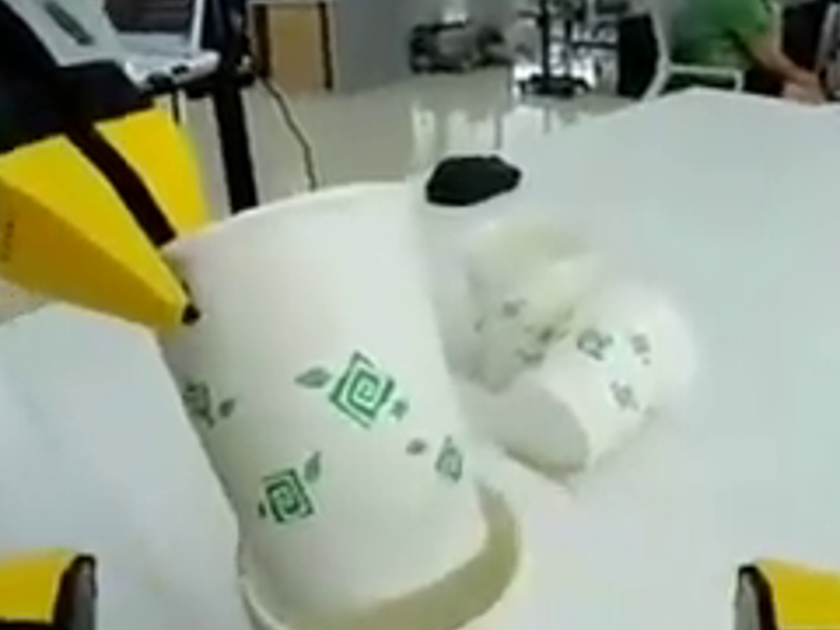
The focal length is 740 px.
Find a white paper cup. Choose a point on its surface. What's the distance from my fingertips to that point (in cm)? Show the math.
Where the fingertips would meet: pixel (470, 516), depth ≈ 12.8 cm
White paper cup: pixel (309, 362), depth ≈ 13.9 cm
Ahead = object depth − fingertip depth = 13.9 − 12.8 = 1.1 cm
Right of the fingertips ≈ -3.0 cm
Down from the fingertips ≈ -2.7 cm
Distance = √(ahead² + right² + down²) = √(1.1² + (-3.0)² + (-2.7)²) = 4.2 cm
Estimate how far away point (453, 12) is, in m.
5.175
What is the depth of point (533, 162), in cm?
81.5
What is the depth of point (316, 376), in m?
0.139
